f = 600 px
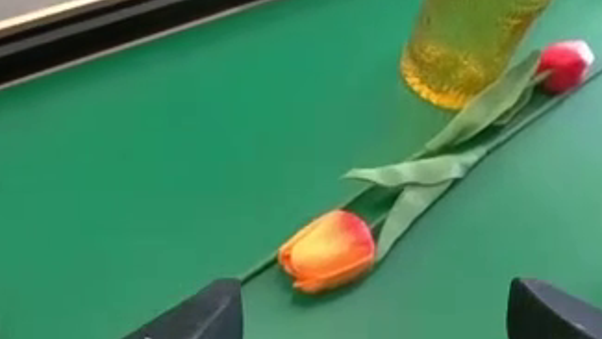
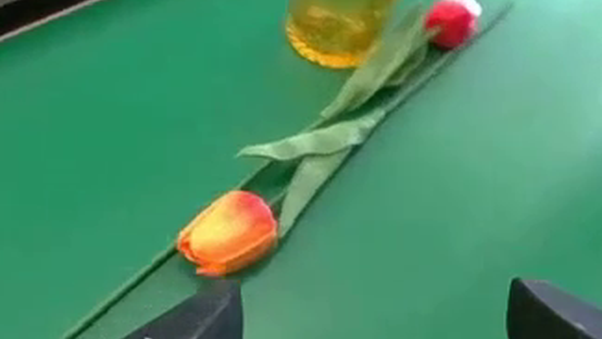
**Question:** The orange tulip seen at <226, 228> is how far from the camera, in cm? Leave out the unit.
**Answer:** 27.9

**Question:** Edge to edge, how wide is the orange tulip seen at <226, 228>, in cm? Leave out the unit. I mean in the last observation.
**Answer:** 4.4

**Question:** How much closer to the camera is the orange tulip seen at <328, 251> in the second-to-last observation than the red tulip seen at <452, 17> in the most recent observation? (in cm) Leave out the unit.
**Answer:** 11.1

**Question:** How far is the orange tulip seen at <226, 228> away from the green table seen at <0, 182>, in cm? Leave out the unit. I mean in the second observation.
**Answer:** 11.6

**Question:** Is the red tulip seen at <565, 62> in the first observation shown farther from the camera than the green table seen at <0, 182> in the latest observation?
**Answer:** Yes

